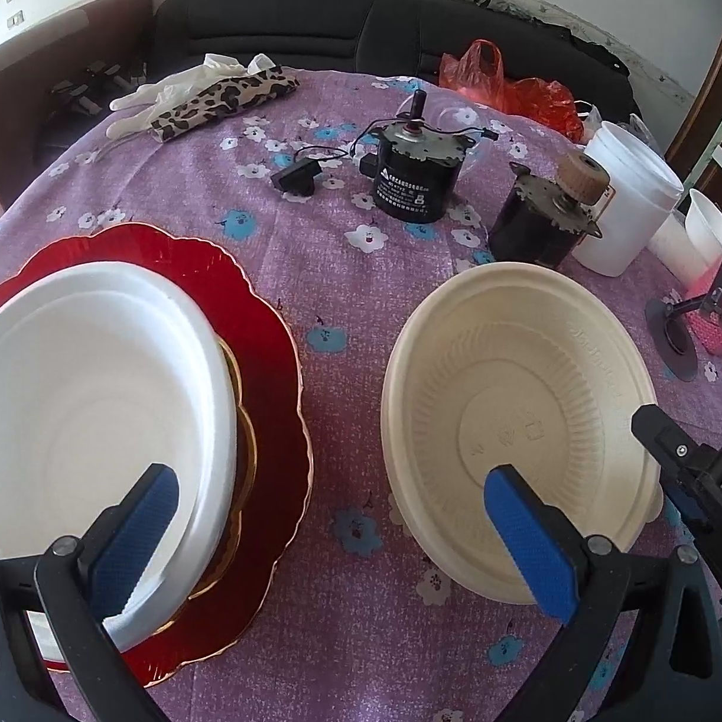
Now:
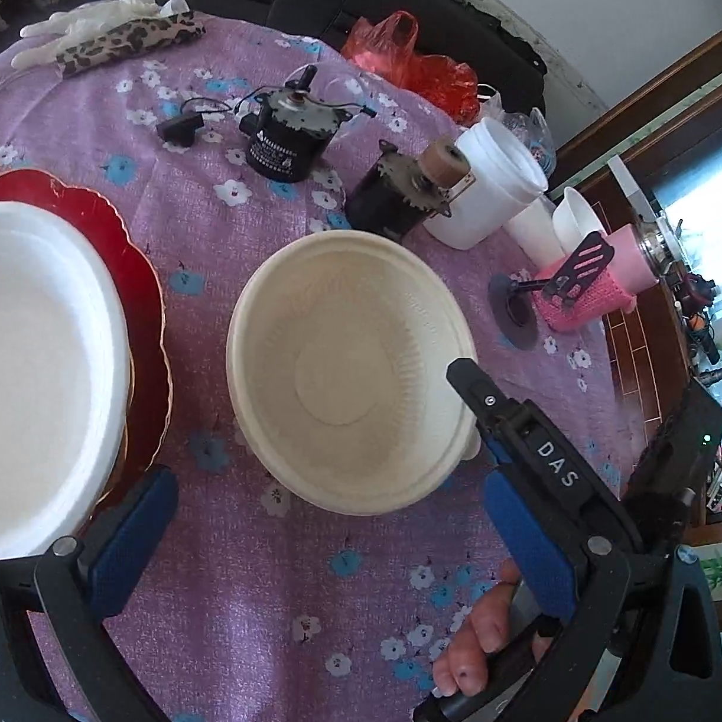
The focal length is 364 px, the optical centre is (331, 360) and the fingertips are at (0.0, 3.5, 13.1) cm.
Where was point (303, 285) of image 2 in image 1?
[462, 330]
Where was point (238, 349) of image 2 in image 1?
[395, 411]
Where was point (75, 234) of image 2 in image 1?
[174, 288]
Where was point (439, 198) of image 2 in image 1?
[585, 218]
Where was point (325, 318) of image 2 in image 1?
[487, 367]
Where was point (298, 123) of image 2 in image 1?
[421, 154]
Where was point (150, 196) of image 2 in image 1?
[275, 249]
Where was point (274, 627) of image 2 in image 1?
out of view
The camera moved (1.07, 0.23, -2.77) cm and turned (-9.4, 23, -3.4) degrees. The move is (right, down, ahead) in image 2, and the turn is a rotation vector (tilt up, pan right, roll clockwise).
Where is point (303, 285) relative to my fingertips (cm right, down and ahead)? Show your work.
Same point in image 1: (462, 330)
Lens distortion: too large to triangulate
Depth ≈ 19.9 cm
Right of the camera = (x - centre x) * depth / focal length = (303 - 331) * 19.9 / 364 = -1.5 cm
Down from the camera = (y - centre y) * depth / focal length = (285 - 360) * 19.9 / 364 = -4.1 cm
Offset = (right, down, depth) - fingertips = (-1.5, -4.1, 19.9) - (0.0, 3.5, 13.1) = (-1.5, -7.6, 6.8) cm
Is that point where the fingertips would close? no
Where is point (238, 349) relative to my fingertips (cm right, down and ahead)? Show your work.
Same point in image 1: (395, 411)
Lens distortion: small
With the camera's turn undone = (395, 411) rotated by (9.4, -23, 3.4) degrees = (245, 350)
Disparity in x = 245 - 238 = 7 px, too small to triangulate
Depth ≈ 14.7 cm
Right of the camera ≈ -3.9 cm
Down from the camera ≈ -0.5 cm
Offset = (right, down, depth) - fingertips = (-3.9, -0.5, 14.7) - (0.0, 3.5, 13.1) = (-3.9, -4.0, 1.6) cm
Is that point where the fingertips would close? no
